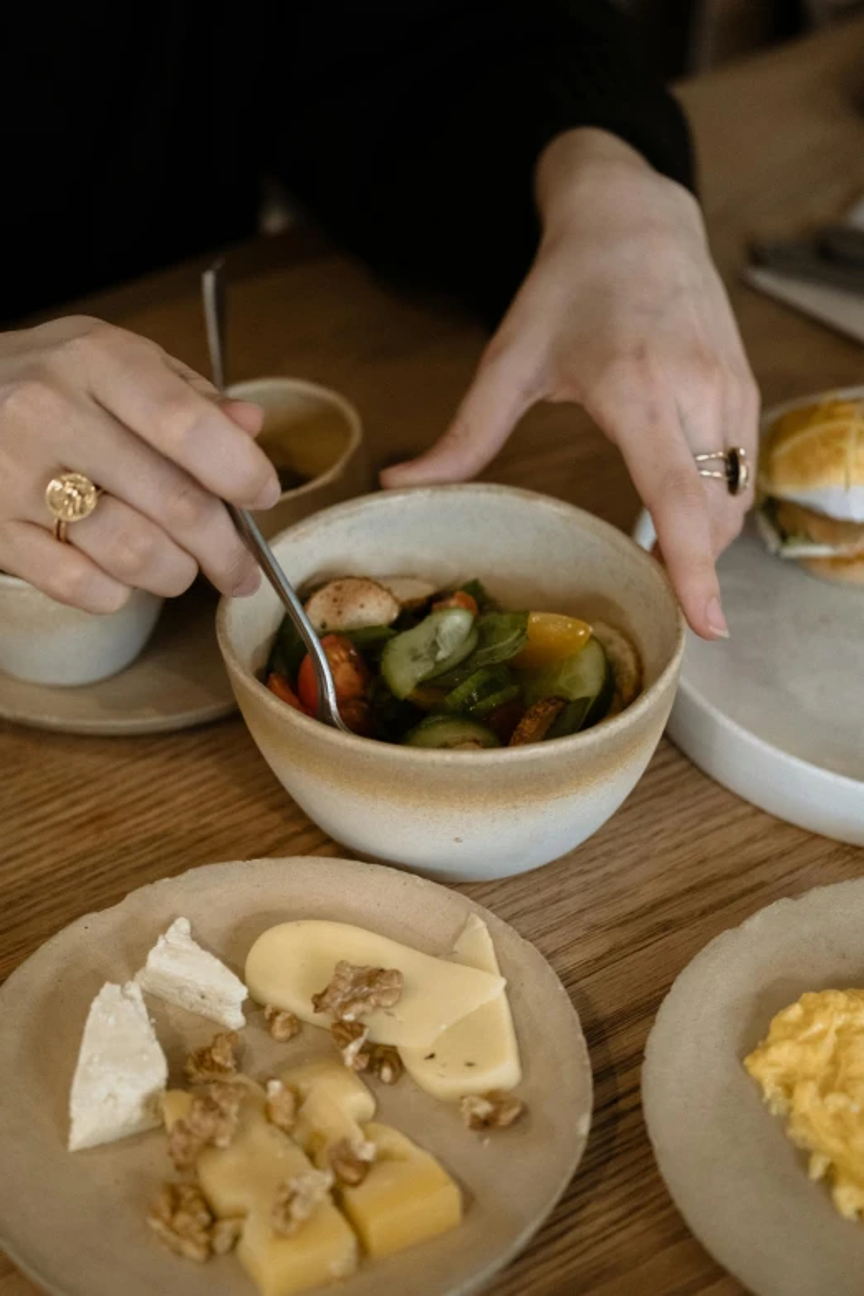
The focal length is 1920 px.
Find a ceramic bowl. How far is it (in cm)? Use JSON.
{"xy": [465, 783], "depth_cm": 59.3}
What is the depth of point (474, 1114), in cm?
55.4
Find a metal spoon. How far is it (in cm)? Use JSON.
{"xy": [252, 528], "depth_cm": 65.4}
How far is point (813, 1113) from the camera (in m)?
0.553
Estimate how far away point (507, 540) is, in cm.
71.5
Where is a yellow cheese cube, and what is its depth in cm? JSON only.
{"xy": [401, 1195], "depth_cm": 52.7}
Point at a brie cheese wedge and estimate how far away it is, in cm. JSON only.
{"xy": [116, 1071], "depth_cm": 56.1}
